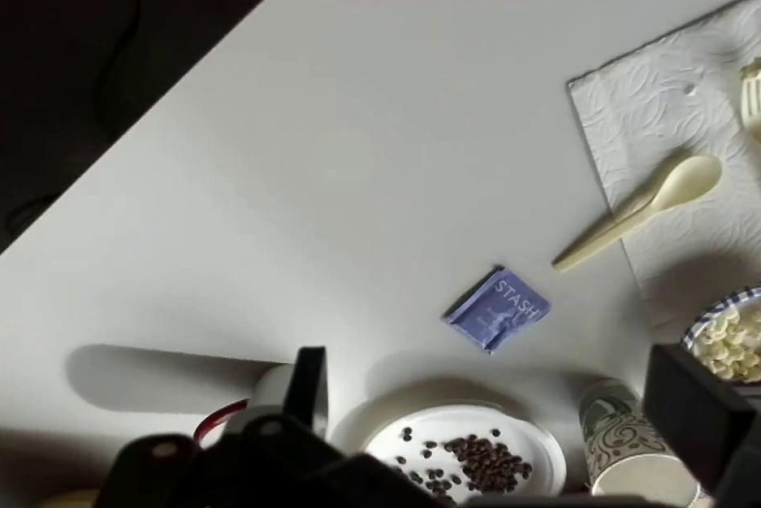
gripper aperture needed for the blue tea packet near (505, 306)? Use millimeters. ~71 millimetres
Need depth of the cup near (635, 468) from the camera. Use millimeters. ~494 millimetres
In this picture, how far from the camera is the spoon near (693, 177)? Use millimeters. ~462 millimetres
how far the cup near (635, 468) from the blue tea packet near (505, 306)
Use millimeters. ~172 millimetres
